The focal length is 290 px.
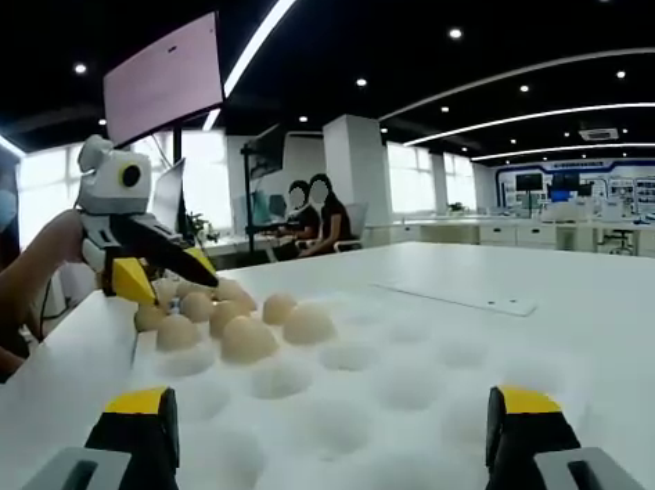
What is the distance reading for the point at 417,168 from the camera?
19.790ft

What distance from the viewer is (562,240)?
195.8 cm

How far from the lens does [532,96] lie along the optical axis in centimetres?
341.7

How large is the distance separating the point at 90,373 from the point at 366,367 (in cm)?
26.8

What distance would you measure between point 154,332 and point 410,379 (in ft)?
0.761

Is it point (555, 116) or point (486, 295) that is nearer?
point (486, 295)

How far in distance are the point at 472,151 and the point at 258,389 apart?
279.46 inches

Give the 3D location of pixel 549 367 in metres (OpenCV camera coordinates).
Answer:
(0.134, 0.073, 0.128)

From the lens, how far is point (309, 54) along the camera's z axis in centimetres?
295.7

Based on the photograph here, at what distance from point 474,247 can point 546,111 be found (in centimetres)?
480.6

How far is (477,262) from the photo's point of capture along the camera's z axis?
2.131 feet

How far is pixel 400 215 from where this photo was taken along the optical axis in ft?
19.138

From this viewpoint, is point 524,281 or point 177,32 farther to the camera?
point 177,32

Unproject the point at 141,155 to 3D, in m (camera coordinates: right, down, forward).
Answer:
(-0.191, -0.094, 0.248)

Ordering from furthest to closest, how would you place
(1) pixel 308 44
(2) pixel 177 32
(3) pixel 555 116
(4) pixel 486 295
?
1. (3) pixel 555 116
2. (1) pixel 308 44
3. (2) pixel 177 32
4. (4) pixel 486 295

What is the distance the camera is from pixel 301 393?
148 mm

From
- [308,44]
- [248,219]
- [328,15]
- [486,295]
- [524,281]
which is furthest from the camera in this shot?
[308,44]

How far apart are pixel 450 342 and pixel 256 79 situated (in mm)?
4083

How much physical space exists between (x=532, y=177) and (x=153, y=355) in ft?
20.421

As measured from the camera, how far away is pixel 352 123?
449.3cm

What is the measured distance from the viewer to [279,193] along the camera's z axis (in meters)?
5.058

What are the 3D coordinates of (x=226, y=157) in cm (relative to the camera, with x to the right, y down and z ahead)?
(-176.9, -155.5, 477.3)

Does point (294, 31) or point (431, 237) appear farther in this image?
point (431, 237)
